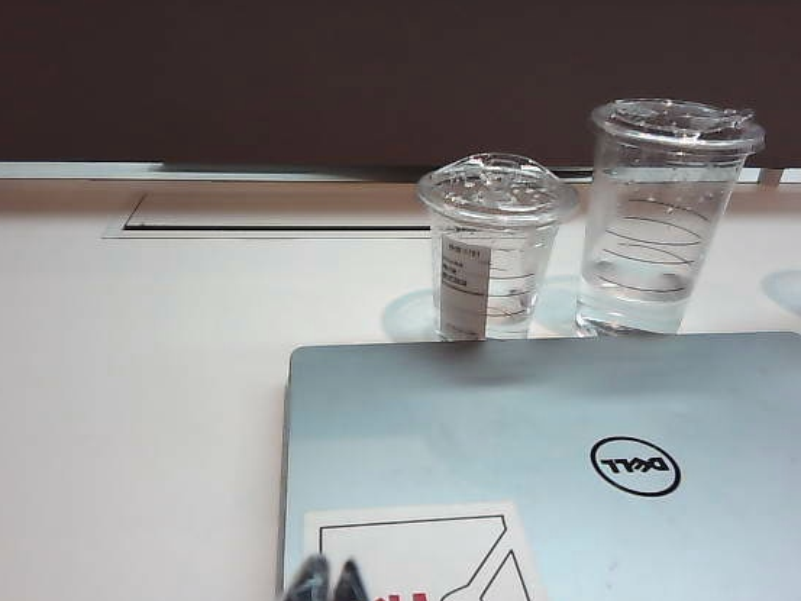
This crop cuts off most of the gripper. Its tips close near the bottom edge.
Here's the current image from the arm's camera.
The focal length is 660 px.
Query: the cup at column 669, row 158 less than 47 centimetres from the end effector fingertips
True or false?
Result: true
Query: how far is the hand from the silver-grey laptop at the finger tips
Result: about 25.8 centimetres
